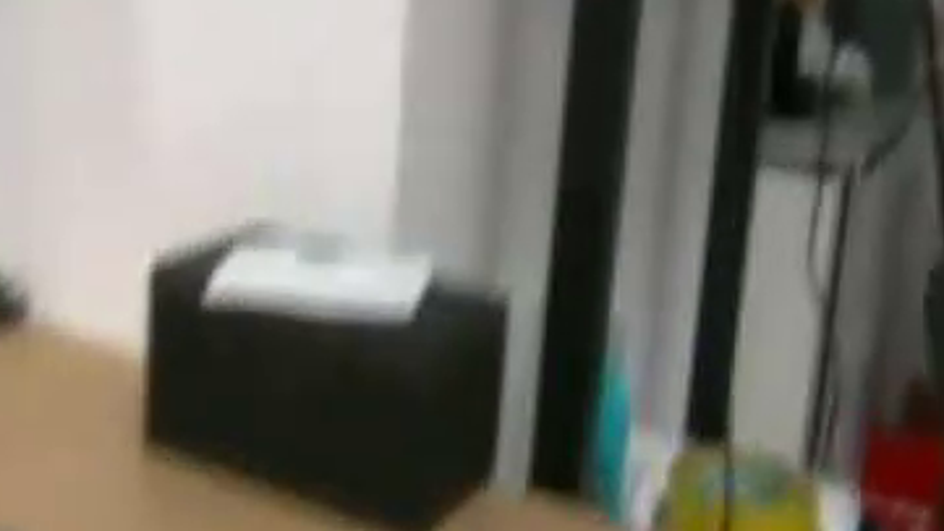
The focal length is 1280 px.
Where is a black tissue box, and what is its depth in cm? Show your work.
Position in the image: (370, 417)
Endpoints: (149, 331), (495, 426)
Span in the image = sqrt((495 - 149)^2 + (426 - 331)^2) = 359 px
Actual span: about 22.3 cm
Distance from the camera = focal length * actual span / span in the image = 1280 * 22.3 / 359 = 79.5 cm
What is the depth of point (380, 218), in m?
0.882
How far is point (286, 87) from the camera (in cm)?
90.0
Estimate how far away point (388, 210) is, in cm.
87.8
